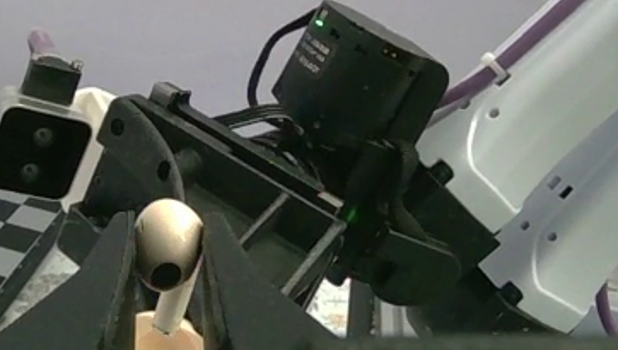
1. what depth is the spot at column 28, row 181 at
0.31 metres.
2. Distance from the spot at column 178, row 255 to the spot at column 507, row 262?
0.33 metres.
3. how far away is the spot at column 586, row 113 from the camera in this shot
0.39 metres.
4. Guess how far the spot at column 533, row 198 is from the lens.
0.43 metres.
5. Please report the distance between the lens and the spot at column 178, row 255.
0.14 metres.
